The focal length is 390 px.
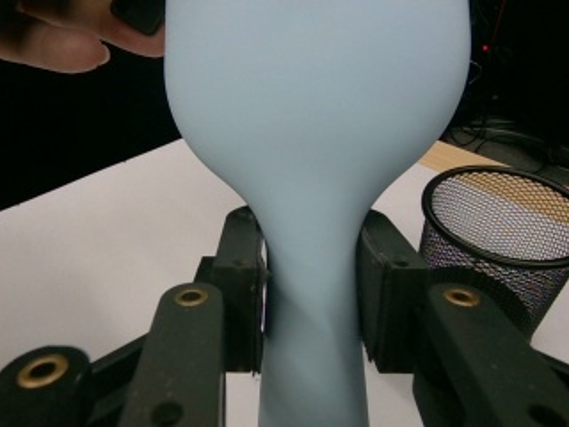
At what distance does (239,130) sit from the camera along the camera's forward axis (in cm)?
7.1

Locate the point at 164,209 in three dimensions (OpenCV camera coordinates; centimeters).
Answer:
(-12.4, -0.5, 39.5)

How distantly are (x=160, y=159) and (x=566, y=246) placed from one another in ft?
1.346

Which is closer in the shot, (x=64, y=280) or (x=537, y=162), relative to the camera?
(x=64, y=280)

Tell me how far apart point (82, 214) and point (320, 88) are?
392 mm

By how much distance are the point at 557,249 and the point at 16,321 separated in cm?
37.9

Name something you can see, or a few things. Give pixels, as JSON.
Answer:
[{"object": "slim handle", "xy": [312, 294]}]

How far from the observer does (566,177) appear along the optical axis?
149.1 cm

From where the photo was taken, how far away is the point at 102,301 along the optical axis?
0.304 m

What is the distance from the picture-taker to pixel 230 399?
0.787 ft

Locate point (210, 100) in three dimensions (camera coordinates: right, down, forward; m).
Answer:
(-0.014, -0.021, 0.072)

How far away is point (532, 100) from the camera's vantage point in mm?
1627

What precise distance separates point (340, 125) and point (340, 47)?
1.3cm

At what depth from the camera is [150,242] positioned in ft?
1.168

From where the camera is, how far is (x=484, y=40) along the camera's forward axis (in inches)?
71.50

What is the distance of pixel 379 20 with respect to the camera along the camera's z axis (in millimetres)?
67

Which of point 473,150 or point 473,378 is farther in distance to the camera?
point 473,150

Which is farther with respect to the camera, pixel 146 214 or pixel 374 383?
pixel 146 214
